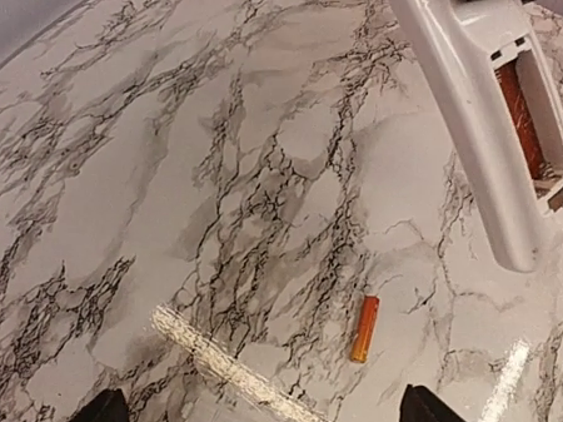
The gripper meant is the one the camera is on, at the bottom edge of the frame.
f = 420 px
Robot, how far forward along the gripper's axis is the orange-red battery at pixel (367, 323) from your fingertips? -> about 5.3 in
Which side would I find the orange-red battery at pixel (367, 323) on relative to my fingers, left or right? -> right
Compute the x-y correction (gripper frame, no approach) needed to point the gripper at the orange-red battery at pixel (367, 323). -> 2.6 in right and 3.6 in down
